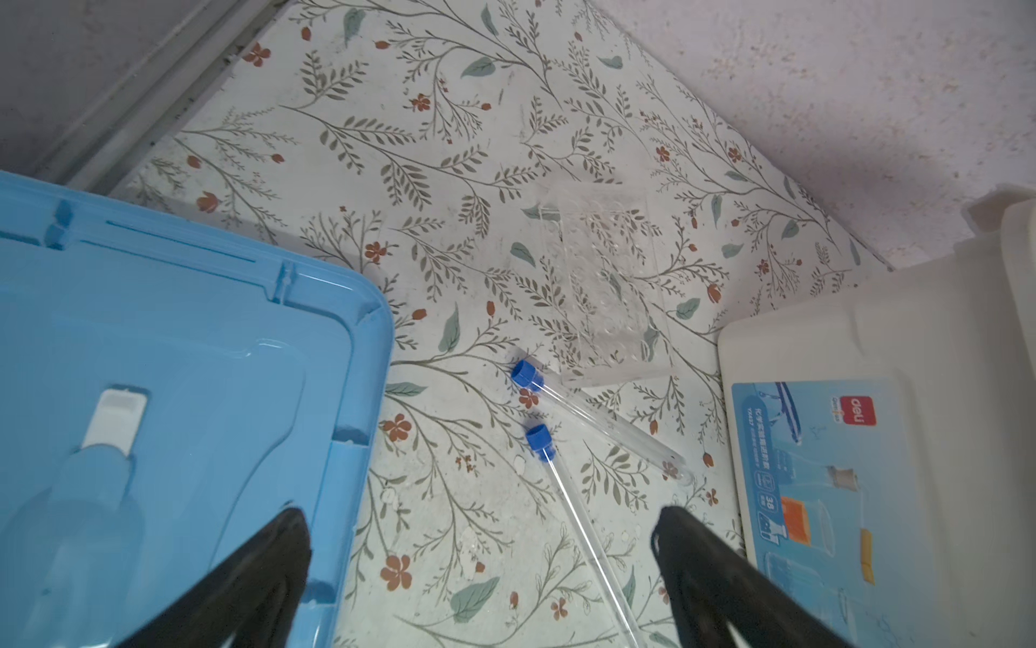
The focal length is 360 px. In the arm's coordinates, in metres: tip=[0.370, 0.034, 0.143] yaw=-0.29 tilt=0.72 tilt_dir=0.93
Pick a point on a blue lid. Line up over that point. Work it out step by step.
Blue lid: at (168, 347)
Going straight down, the gripper lands at: (419, 454)
Offset right in the picture ≈ -0.133 m
Offset up in the picture ≈ 0.056 m
Picture right, in the arm's axes = (cos(yaw), sin(yaw)) = (cos(-0.29), sin(-0.29)) = (0.958, -0.286)
Picture up, in the arm's axes = (-sin(yaw), cos(yaw)) = (0.286, 0.958)
Move = offset right · picture right + offset up · picture up = -0.133 · (0.958, -0.286) + 0.056 · (0.286, 0.958) = (-0.111, 0.092) m
New position = tip + move = (0.370, 0.034) + (-0.111, 0.092) = (0.259, 0.126) m
Distance to move = √((-0.111)² + 0.092²) = 0.144 m
Lined up already (within 0.02 m)? 0.144 ≥ 0.02, so no
